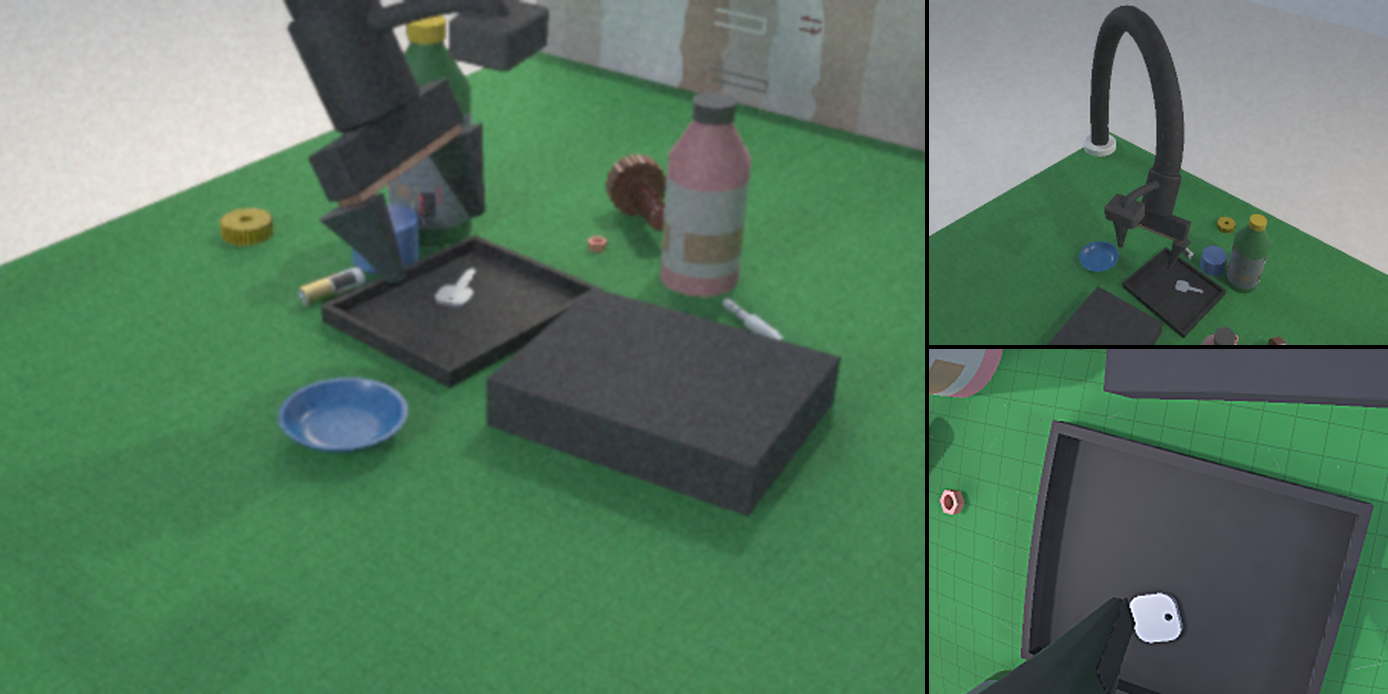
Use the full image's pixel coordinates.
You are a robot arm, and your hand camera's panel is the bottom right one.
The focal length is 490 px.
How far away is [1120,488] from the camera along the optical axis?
23.8 cm

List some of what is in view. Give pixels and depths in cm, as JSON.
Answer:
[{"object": "nut", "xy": [948, 501], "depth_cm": 27.8}, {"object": "tray", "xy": [1217, 570], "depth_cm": 22.7}, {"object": "key", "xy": [1156, 616], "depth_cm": 23.8}]

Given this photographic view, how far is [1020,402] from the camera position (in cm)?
25.5

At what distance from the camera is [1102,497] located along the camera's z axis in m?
0.241

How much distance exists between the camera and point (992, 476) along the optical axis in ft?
0.876

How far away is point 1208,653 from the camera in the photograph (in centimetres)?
23.5

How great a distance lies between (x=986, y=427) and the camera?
0.265 meters
